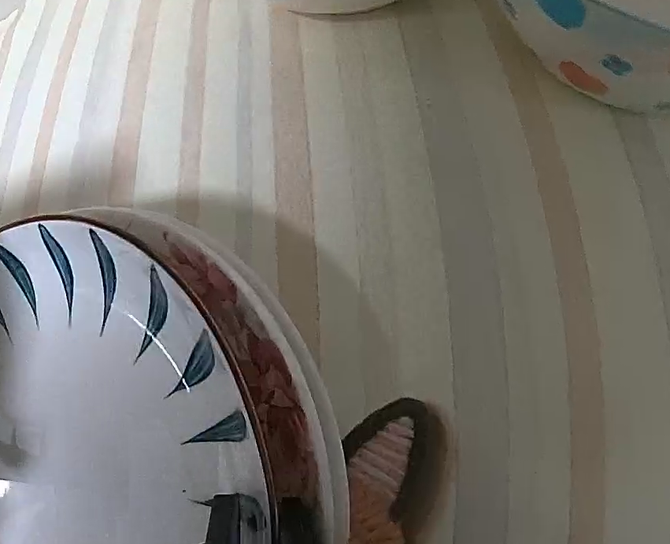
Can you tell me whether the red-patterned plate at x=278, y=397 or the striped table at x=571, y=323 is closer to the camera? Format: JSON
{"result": "red-patterned plate"}
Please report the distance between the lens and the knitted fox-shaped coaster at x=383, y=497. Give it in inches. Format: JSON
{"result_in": 6.0}
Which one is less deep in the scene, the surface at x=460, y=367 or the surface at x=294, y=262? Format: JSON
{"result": "surface at x=460, y=367"}
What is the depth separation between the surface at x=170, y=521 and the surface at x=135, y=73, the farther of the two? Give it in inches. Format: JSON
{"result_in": 4.8}
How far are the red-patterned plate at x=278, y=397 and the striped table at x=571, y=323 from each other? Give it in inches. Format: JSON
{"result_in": 4.3}
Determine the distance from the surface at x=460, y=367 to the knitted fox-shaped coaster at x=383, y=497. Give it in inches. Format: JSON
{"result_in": 2.1}
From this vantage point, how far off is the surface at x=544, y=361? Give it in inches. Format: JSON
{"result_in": 6.1}
